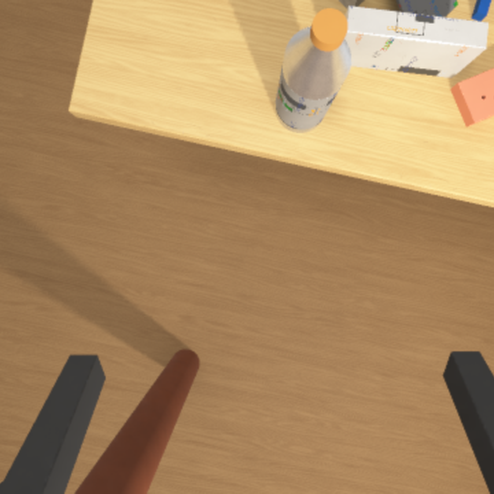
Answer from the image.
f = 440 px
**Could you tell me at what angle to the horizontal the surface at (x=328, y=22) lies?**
About 0°

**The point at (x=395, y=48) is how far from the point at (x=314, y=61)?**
About 17.1 centimeters

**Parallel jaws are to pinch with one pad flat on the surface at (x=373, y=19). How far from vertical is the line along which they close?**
About 0°

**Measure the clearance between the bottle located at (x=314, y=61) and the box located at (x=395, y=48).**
About 3.7 centimeters

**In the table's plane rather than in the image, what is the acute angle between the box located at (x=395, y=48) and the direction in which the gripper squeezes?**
About 7°

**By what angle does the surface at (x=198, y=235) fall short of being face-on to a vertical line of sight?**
About 0°

